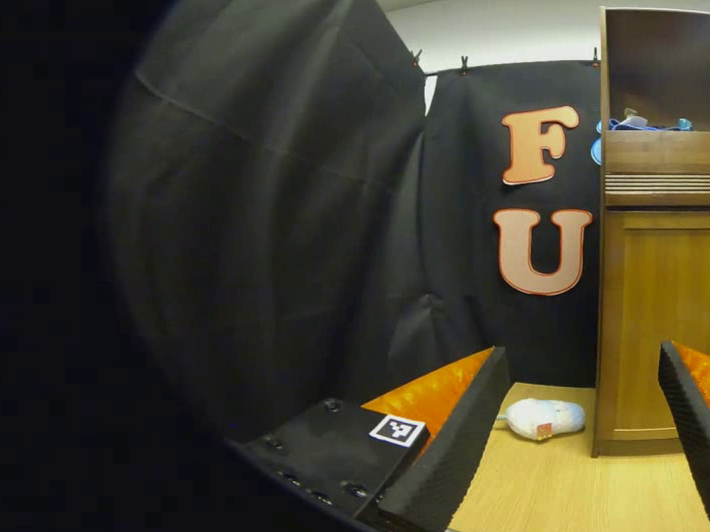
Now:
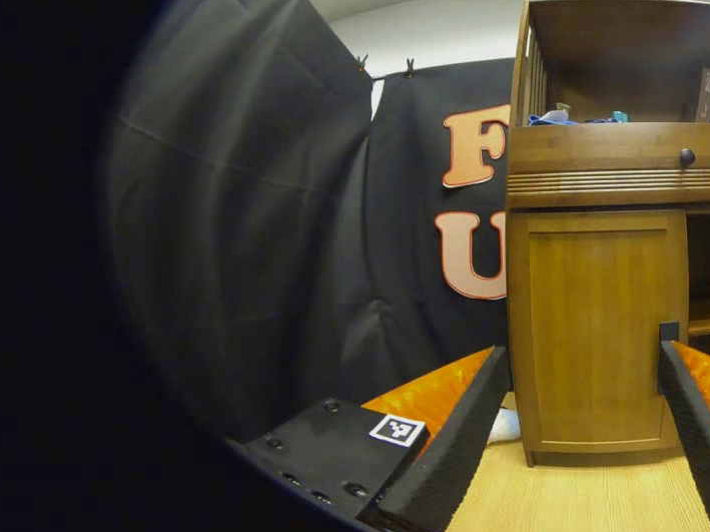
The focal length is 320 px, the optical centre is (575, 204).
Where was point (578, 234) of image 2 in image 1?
[669, 232]
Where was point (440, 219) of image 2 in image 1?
[498, 216]
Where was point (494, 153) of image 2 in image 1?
[555, 153]
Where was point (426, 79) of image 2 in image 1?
[481, 77]
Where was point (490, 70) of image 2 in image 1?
[544, 72]
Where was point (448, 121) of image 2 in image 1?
[507, 120]
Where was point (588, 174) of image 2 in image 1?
[678, 177]
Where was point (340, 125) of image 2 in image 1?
[398, 118]
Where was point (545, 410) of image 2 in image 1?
[623, 398]
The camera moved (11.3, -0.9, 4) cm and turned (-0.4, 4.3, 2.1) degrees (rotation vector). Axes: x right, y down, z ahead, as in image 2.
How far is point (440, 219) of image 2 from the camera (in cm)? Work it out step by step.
Same point in image 1: (498, 216)
Lens distortion: too large to triangulate
Depth by eye ≈ 99.2 cm
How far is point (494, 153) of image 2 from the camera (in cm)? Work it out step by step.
Same point in image 1: (555, 153)
Lens distortion: too large to triangulate
Depth by eye ≈ 101.3 cm
